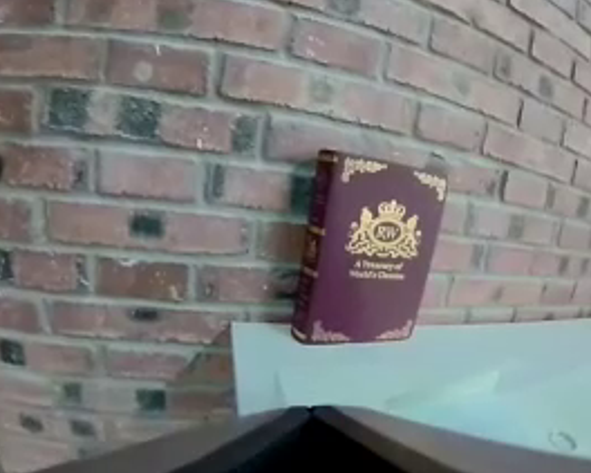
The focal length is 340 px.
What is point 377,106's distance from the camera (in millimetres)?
383

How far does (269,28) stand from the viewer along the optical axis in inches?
13.01

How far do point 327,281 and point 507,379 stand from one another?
25.3 centimetres

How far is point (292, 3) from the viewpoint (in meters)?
0.328

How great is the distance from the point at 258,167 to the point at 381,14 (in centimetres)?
23.8

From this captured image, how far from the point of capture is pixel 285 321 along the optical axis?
423 mm

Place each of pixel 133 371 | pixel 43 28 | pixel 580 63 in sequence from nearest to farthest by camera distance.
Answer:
pixel 43 28, pixel 133 371, pixel 580 63

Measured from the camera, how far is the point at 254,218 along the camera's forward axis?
38.1 cm

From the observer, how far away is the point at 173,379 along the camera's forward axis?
15.97 inches

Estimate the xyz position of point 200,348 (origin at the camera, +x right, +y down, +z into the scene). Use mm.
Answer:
(-119, 141, 403)

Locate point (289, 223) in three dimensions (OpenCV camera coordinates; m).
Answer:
(-0.007, -0.016, 0.394)

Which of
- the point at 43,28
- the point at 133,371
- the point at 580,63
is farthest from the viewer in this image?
the point at 580,63

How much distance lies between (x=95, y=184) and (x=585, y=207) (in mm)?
798

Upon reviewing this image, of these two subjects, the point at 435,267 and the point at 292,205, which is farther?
the point at 435,267

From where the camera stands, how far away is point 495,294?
0.514 meters

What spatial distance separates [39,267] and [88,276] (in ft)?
0.196

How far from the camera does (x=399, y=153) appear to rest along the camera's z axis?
40.6cm

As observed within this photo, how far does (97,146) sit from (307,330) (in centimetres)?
30.5

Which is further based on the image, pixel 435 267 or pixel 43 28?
pixel 435 267

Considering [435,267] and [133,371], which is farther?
[435,267]

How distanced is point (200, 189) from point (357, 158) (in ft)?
0.562

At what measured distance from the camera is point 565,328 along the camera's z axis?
0.534 metres

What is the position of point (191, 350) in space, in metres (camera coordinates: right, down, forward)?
(-0.130, 0.144, 0.402)
